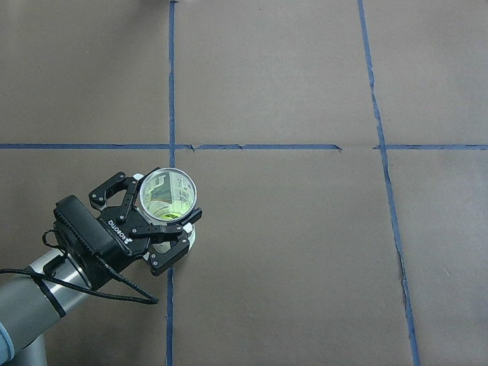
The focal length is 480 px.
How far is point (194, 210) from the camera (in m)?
0.64
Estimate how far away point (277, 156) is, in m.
0.89
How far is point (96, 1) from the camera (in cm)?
102.1
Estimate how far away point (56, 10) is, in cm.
101.8
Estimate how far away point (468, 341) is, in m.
0.79
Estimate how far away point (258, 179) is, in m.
0.88
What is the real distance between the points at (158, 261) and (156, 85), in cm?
46.3
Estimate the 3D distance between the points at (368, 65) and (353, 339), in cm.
54.7
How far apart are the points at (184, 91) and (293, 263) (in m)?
0.39
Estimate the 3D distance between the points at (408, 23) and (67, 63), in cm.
71.6
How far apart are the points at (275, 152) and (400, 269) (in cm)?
29.9
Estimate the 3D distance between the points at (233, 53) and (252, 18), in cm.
10.1
